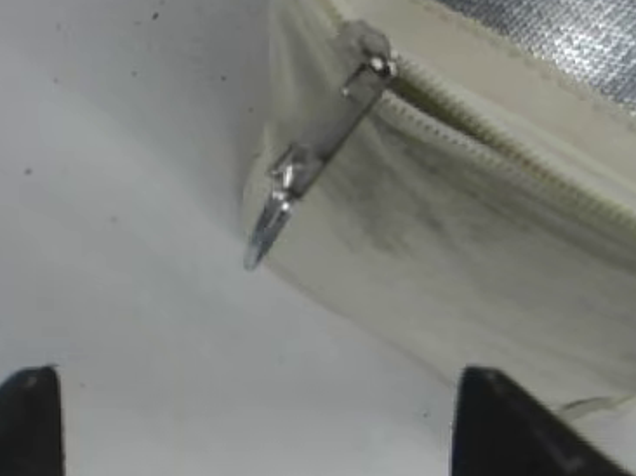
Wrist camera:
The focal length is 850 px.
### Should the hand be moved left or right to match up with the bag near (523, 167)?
Right.

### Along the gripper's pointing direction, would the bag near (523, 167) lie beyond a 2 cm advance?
Yes.

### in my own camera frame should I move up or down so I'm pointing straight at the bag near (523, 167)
Up.

